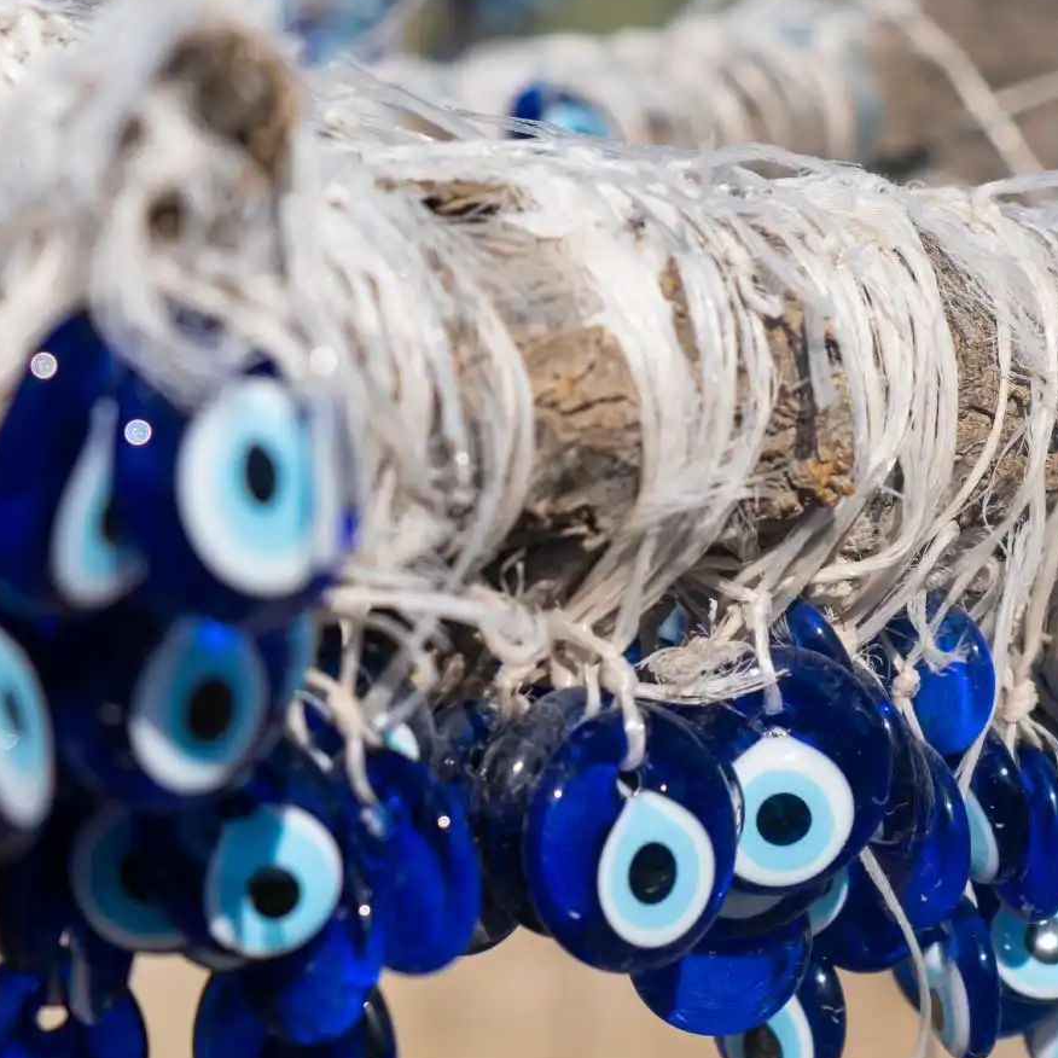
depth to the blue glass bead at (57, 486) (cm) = 35.7
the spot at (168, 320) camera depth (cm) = 35.7
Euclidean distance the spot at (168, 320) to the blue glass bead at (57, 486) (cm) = 2.6
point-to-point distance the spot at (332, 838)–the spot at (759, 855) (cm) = 7.5
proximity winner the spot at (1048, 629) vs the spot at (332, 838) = spot at (332, 838)
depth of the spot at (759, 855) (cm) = 43.8
